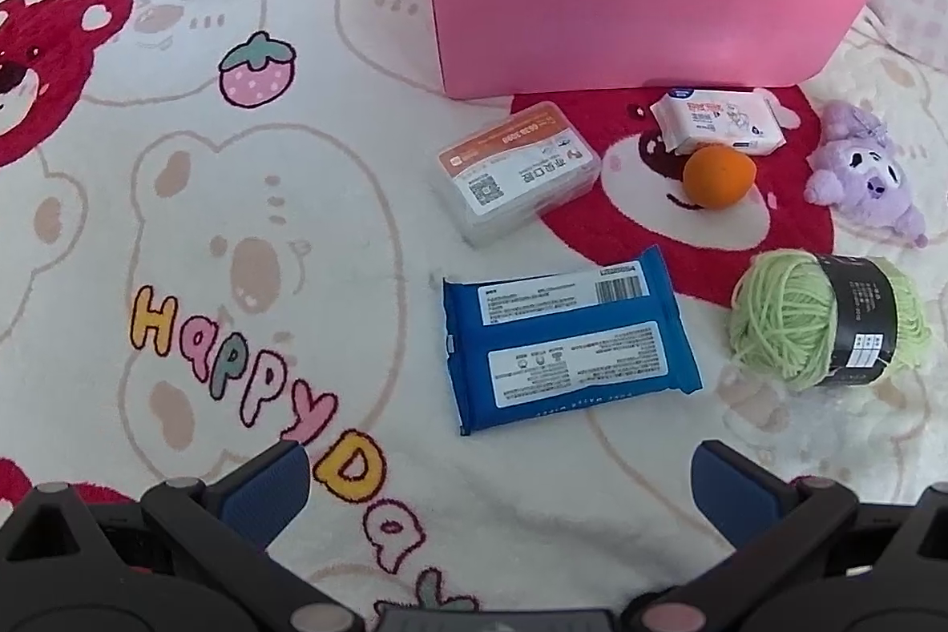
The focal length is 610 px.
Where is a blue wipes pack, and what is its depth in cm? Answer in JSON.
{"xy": [566, 342], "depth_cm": 30.4}
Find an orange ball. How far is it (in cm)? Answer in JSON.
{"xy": [717, 172], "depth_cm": 34.0}
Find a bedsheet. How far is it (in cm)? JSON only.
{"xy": [147, 230], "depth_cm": 33.8}
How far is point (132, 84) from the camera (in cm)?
37.9
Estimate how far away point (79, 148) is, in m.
0.35
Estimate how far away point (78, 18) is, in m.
0.40
